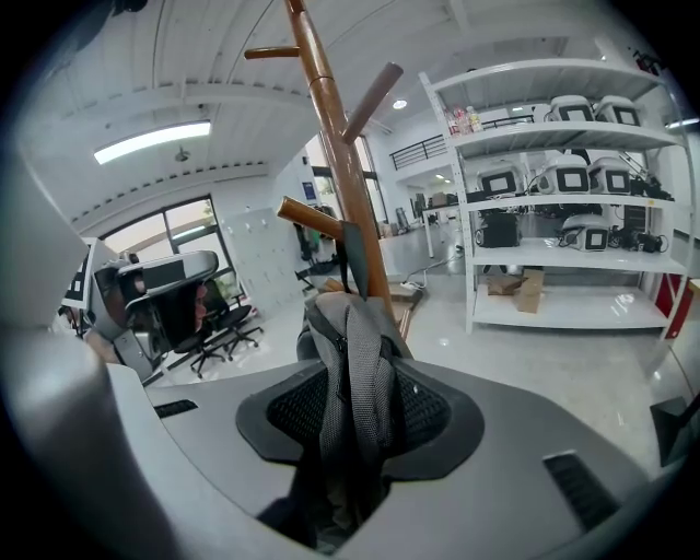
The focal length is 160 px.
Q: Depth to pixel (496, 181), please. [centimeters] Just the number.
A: 80.2
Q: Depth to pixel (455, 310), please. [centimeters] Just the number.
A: 153.5
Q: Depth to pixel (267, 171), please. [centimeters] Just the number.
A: 281.4
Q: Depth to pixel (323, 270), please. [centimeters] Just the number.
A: 348.0
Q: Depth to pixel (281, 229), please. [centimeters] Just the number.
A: 319.2
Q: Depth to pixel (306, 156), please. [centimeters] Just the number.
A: 347.9
